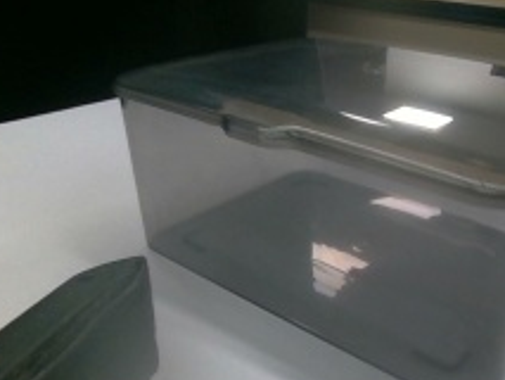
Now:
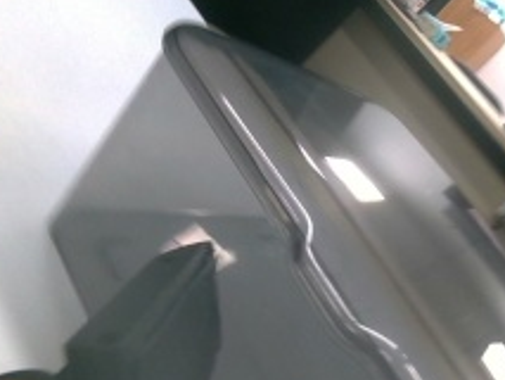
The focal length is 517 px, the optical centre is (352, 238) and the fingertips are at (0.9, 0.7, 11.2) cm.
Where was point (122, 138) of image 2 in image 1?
[142, 166]
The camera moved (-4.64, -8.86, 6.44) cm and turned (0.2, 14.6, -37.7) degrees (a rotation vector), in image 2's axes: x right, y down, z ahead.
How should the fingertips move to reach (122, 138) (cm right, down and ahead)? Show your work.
Same point in image 1: (142, 166)
Lens distortion: small
With the camera's turn undone = (142, 166) rotated by (-0.2, -14.6, 37.7) degrees = (83, -15)
Disparity in y = -15 − 138 = -153 px
Pixels from centre = -15 − 238 = -253 px
Depth = (focal length × move down − pixels from centre × move ahead) ÷ disparity = (517 × (-8.86) − (-253) × 6.44) ÷ (-153) = (-4580.62 − (-1629.32)) ÷ (-153) = -2951.3 ÷ (-153) = 19.3 cm
Right of the camera = (x − centre x) × depth ÷ focal length = (122 − 352) × 19.3 ÷ 517 = -8.6 cm
Down from the camera = (y − centre y) × depth ÷ focal length = (138 − 238) × 19.3 ÷ 517 = -3.7 cm
From the fingertips = (right, down, depth) − fingertips = (-8.6, -3.7, 19.3) − (0.9, 0.7, 11.2) = (-9.5, -4.4, 8.1) cm
Is that point where the fingertips would close? no
